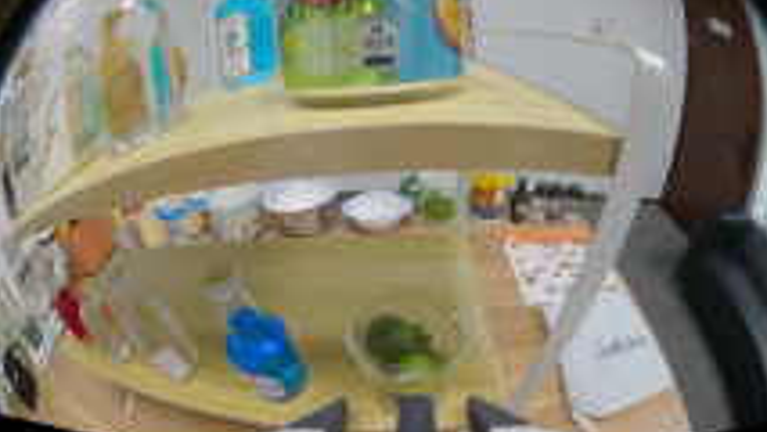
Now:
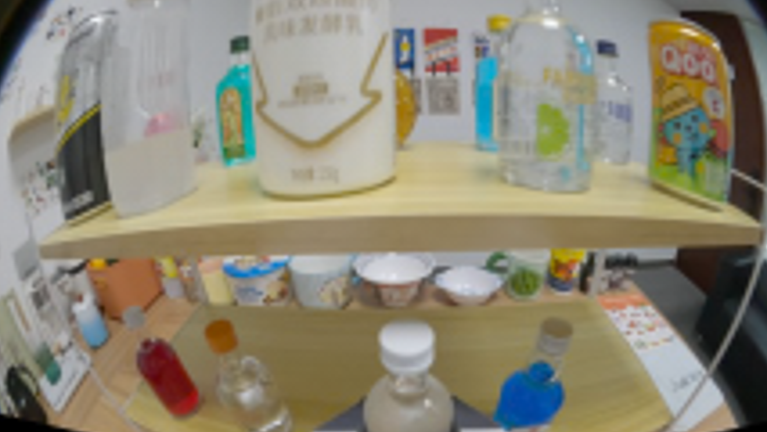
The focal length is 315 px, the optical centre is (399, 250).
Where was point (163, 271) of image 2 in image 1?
[115, 222]
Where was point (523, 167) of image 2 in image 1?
[104, 141]
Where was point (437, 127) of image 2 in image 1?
hidden
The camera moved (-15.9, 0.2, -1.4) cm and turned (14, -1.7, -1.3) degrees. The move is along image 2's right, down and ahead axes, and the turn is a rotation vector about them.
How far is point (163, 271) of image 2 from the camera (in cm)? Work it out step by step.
Match in image 1: (115, 222)
Lens distortion: too large to triangulate
Estimated depth ≈ 58.4 cm
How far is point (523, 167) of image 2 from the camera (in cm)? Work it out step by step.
Match in image 1: (104, 141)
Lens distortion: too large to triangulate
Estimated depth ≈ 10.0 cm
